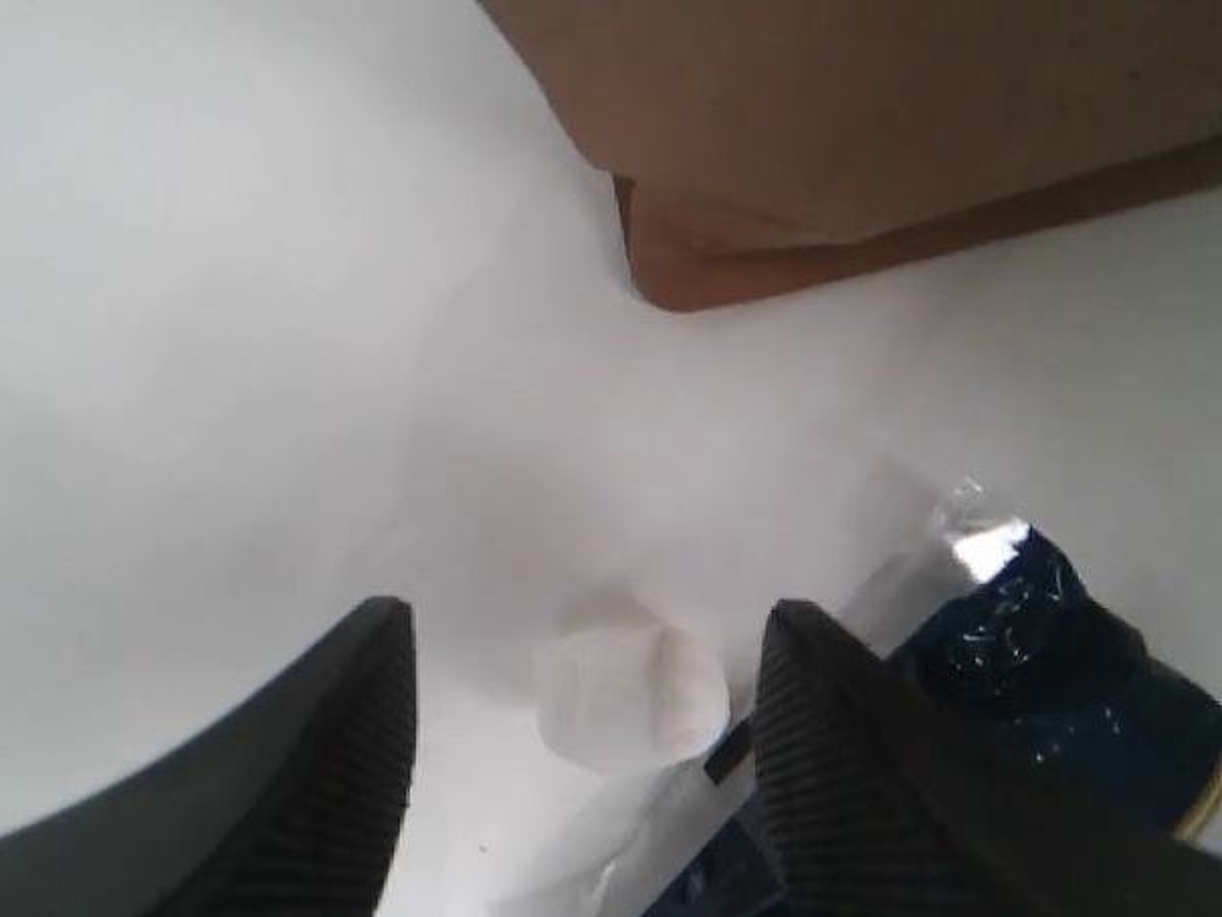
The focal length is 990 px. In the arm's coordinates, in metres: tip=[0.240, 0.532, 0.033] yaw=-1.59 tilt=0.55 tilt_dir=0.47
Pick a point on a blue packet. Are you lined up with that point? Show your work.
Blue packet: at (1063, 667)
Spot straight below the gripper: (648, 685)
Offset right in the image ≈ 0.058 m
Offset up in the image ≈ 0.007 m
Image right, in the arm's axes = (cos(yaw), sin(yaw)) = (cos(-1.59), sin(-1.59)) = (-0.019, -1.000)
Image up, in the arm's axes = (-sin(yaw), cos(yaw)) = (1.000, -0.019)
Move = offset right × image right + offset up × image up = 0.058 × (-0.019, -1.000) + 0.007 × (1.000, -0.019) = (0.006, -0.058) m
New position = tip + move = (0.240, 0.532) + (0.006, -0.058) = (0.246, 0.474) m
Length of the move = √(0.006² + (-0.058)²) = 0.058 m
Lined up (within 0.02 m)? 0.058 ≥ 0.02, so no
